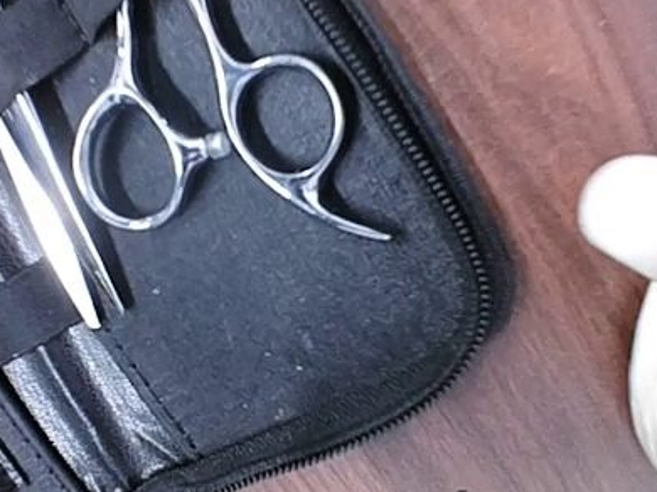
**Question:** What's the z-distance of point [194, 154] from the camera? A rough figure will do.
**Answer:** That's 4in.

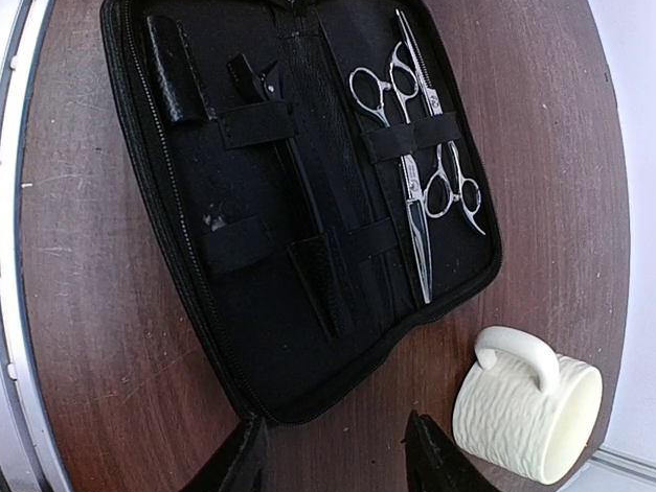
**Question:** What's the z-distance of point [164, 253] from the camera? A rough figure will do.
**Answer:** That's 5in.

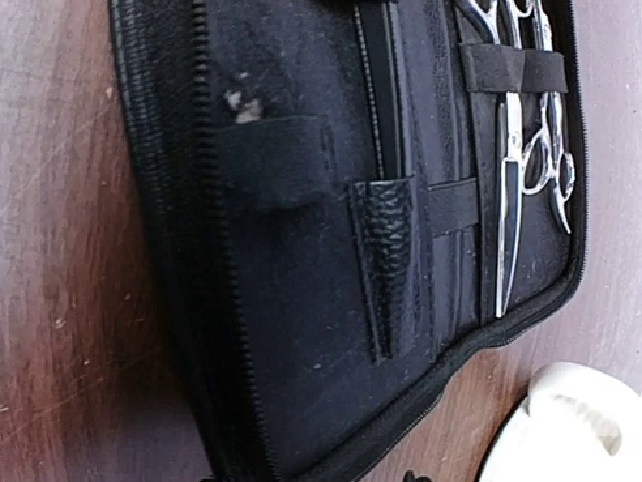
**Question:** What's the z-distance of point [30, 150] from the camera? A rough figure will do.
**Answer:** That's 3in.

